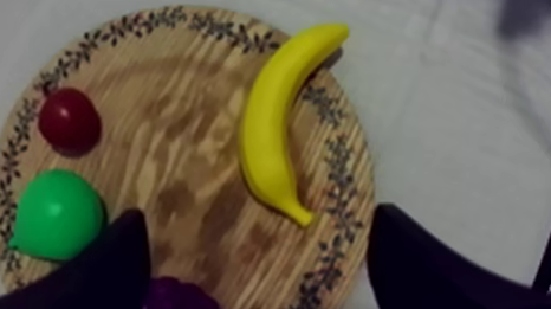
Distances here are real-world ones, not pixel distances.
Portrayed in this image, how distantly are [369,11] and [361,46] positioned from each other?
0.04m

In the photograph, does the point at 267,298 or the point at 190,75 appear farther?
the point at 190,75

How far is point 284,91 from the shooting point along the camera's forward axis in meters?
0.33

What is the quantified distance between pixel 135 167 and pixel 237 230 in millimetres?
100

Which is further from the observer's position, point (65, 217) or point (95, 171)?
point (95, 171)

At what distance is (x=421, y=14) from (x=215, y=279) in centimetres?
28.9

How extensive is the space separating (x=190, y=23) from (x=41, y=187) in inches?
7.48

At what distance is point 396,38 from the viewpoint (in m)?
0.39

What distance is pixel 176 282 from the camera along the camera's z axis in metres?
0.32

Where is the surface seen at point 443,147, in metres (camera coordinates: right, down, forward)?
(0.136, -0.005, 0.352)

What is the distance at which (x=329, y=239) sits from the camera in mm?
327

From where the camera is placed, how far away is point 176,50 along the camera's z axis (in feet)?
1.26

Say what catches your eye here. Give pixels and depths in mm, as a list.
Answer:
- banana (277,128): 324 mm
- green pear (56,216): 303 mm
- board (175,116): 369 mm

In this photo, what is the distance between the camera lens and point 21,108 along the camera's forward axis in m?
0.39

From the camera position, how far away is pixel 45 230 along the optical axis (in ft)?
0.99

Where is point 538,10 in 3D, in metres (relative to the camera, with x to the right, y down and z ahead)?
(0.261, -0.139, 0.381)

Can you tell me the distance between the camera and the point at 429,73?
1.220 ft
